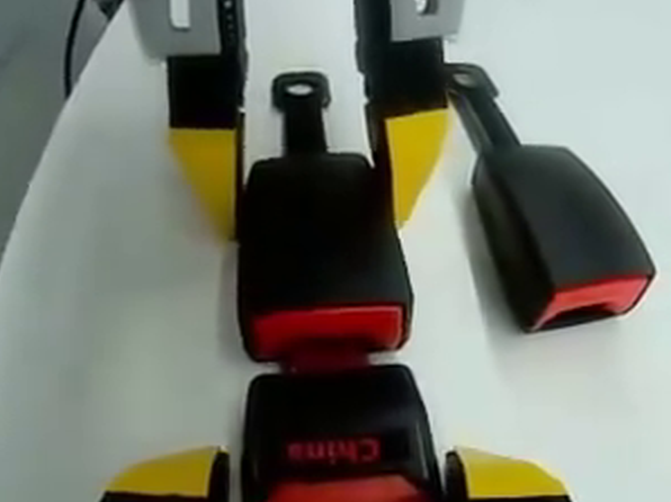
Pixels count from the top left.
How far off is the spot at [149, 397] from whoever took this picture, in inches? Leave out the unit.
5.6
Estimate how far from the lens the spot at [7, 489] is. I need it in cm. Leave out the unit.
11.5
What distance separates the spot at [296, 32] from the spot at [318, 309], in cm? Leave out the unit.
21.2
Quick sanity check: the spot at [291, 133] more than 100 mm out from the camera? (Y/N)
Y
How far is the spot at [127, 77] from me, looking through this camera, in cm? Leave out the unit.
25.0
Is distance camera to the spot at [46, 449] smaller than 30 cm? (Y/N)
Y
